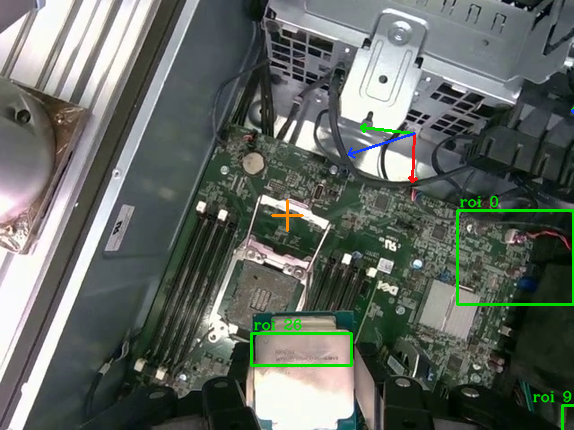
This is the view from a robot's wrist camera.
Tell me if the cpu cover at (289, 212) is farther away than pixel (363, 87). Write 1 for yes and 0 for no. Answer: 1
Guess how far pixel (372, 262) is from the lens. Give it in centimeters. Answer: 32.3 centimeters
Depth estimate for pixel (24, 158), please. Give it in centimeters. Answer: 31.9 centimeters
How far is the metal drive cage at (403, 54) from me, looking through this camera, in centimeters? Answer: 25.2 centimeters
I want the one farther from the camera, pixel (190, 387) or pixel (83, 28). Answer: pixel (83, 28)
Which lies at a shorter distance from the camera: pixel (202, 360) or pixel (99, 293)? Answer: pixel (99, 293)
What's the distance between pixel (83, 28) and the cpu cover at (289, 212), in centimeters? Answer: 29.5 centimeters
